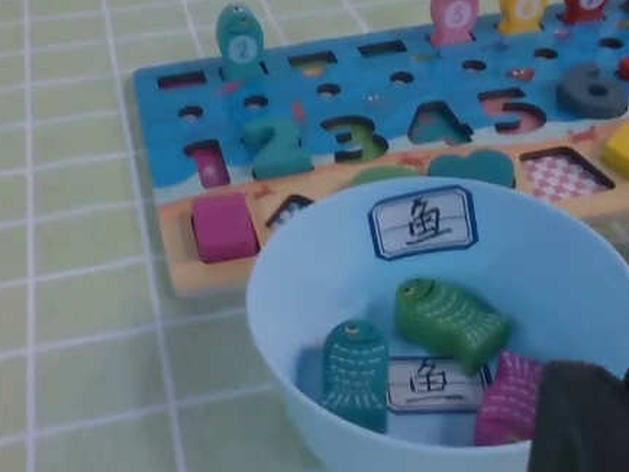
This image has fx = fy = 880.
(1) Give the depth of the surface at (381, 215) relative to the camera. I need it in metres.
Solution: Somewhere near 0.304 m.
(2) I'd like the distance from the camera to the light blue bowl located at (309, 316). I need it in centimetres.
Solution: The depth is 29.5 cm.
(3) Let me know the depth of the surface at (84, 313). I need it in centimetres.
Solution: 32.0 cm, roughly.
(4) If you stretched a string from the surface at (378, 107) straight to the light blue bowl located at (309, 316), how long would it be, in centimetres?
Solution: About 16.1 cm, straight-line.
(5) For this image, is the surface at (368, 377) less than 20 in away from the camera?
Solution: yes
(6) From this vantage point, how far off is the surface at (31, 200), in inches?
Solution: About 14.8 in from the camera.
